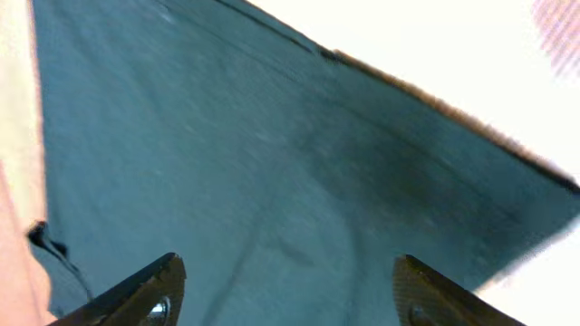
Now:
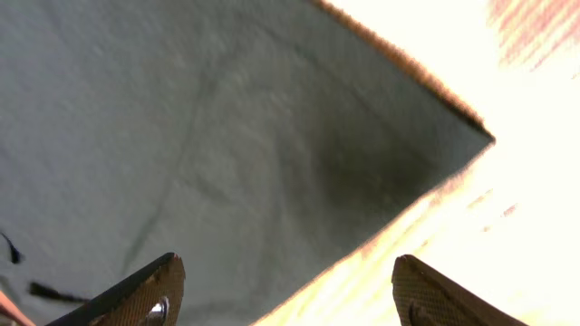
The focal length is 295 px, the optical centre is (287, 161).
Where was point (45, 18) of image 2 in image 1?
[152, 144]
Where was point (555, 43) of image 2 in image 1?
out of view
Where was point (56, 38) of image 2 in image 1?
[159, 157]
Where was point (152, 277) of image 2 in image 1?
on the gripper
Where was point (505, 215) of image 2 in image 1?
out of view
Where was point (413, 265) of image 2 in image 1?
on the gripper
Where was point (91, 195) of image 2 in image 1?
hidden
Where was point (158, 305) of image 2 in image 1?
on the gripper
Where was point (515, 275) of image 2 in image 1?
out of view
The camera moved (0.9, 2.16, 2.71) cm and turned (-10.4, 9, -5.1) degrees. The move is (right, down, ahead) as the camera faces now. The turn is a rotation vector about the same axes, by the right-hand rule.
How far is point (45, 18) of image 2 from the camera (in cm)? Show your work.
Match in image 1: (152, 144)
Lens distortion: small
Without the rotation = (152, 144) rotated by (10.4, -9, 5.1) degrees = (90, 69)
Disparity in y = 69 - 18 = 51 px
Pixels from centre = 69 - 161 = -92 px
Depth = (focal length × move down - pixels from centre × move ahead) / disparity = (295 × 2.16 - (-92) × 2.71) / 51 = (637.2 - (-249.32)) / 51 = 886.52 / 51 = 17.4 cm
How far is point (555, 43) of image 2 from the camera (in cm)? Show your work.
Match in image 1: out of view, so can't triangulate
Depth by eye ≈ 8.9 cm
